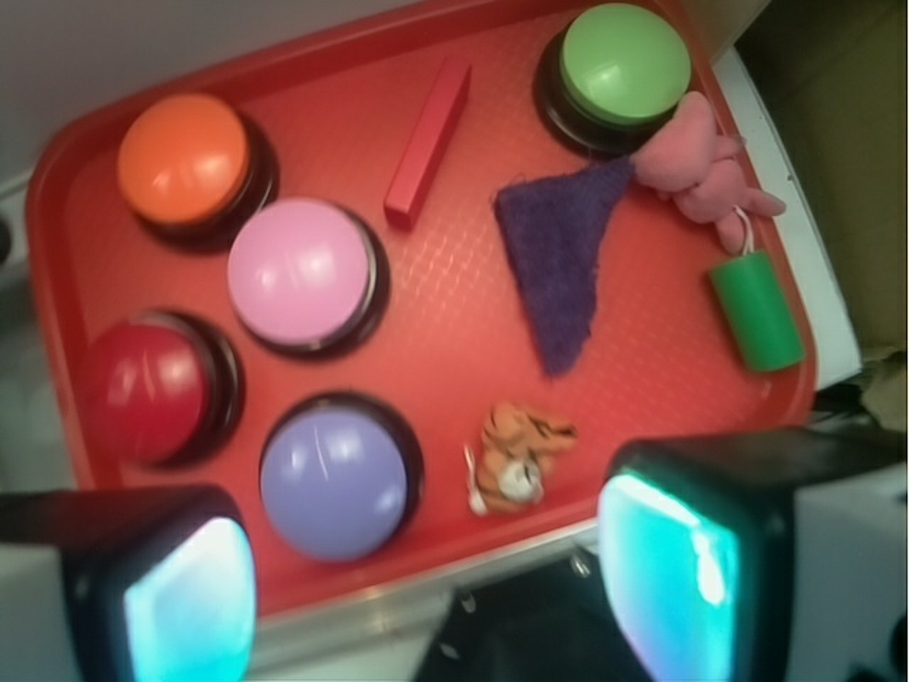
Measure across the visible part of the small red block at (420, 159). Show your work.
Real size ≈ 9.4 cm
Endpoints: (393, 225), (462, 63)
Size in pixels = √((462 − 393)² + (225 − 63)²) = 176 px
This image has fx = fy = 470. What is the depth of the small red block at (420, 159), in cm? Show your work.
Depth = focal length × real size / size in pixels = 470 × 9.4 / 176 = 25.1 cm
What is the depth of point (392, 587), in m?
0.247
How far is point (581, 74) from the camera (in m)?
0.239
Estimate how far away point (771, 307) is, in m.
0.236
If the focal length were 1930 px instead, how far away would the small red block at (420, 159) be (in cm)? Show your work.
Depth = focal length × real size / size in pixels = 1930 × 9.4 / 176 = 103.1 cm
